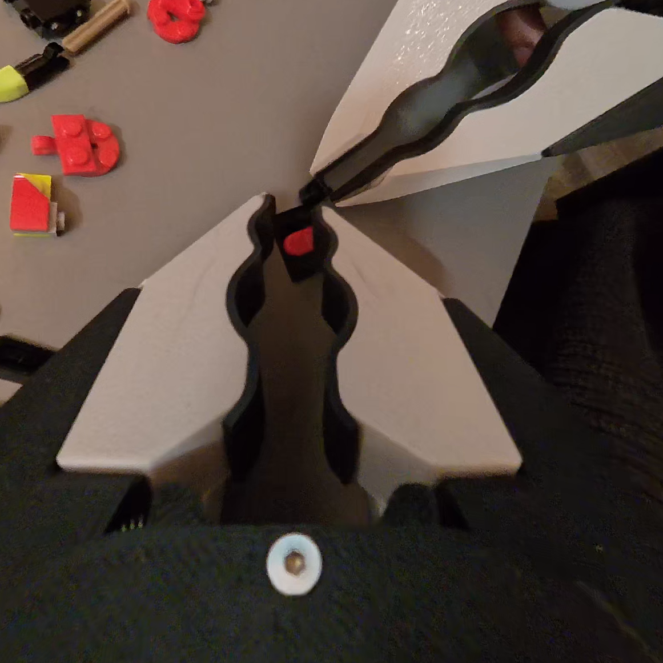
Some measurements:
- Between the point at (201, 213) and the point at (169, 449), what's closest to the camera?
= point at (169, 449)
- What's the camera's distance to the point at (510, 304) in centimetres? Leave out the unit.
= 24.2
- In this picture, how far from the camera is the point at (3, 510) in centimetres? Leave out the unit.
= 6.1
